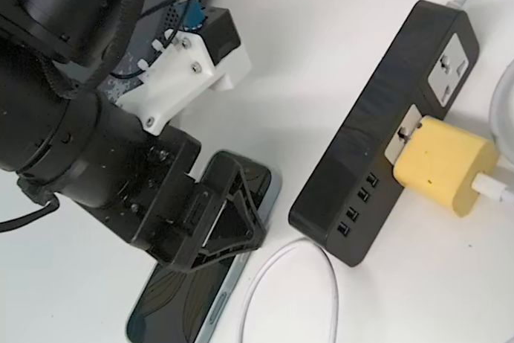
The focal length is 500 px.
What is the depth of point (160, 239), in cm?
28.5
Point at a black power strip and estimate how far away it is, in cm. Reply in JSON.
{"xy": [351, 190], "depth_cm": 28.2}
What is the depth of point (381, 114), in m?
0.294
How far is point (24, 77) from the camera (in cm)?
23.7
